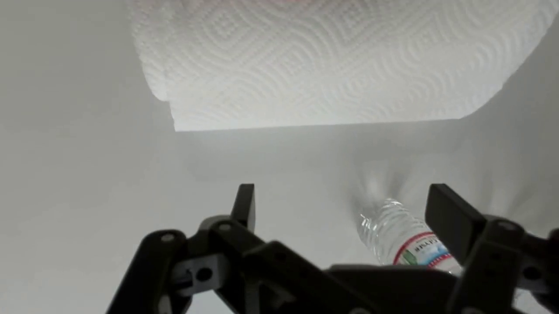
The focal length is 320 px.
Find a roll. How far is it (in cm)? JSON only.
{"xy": [323, 65], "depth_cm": 23.9}
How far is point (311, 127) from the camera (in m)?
0.352
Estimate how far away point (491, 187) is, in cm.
40.9
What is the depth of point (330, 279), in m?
0.081
